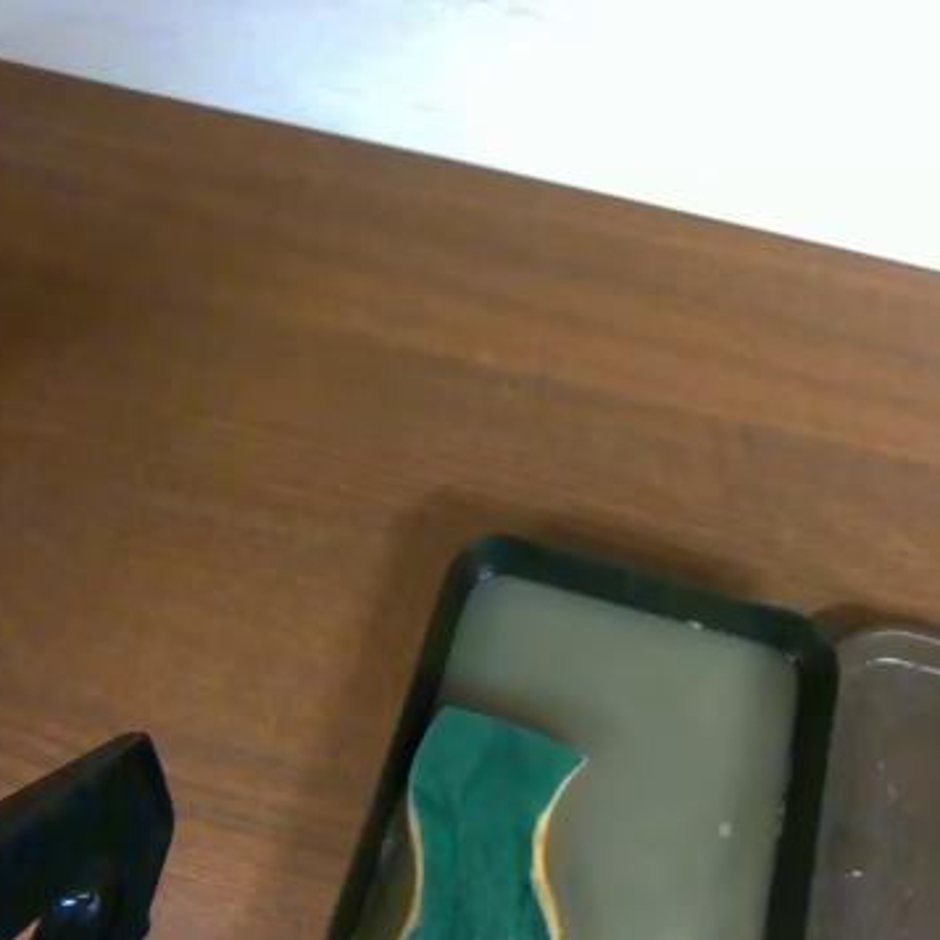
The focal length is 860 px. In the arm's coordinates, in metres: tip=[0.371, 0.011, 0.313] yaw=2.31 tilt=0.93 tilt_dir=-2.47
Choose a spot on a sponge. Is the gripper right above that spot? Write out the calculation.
Sponge: at (475, 830)
Spot straight below the gripper: (524, 876)
Gap right in the picture ~ -0.021 m
Gap up in the picture ~ 0.018 m
Picture right, in the arm's axes = (cos(yaw), sin(yaw)) = (cos(2.31), sin(2.31)) = (-0.674, 0.739)
Picture up, in the arm's axes = (-sin(yaw), cos(yaw)) = (-0.739, -0.674)
Move = gap right * picture right + gap up * picture up = -0.021 * (-0.674, 0.739) + 0.018 * (-0.739, -0.674) = (0.001, -0.028) m
Target = tip + move = (0.371, 0.011) + (0.001, -0.028) = (0.372, -0.017) m
Distance to move = sqrt(0.001**2 + (-0.028)**2) = 0.028 m
Lined up (within 0.02 m)? 0.028 >= 0.02, so no
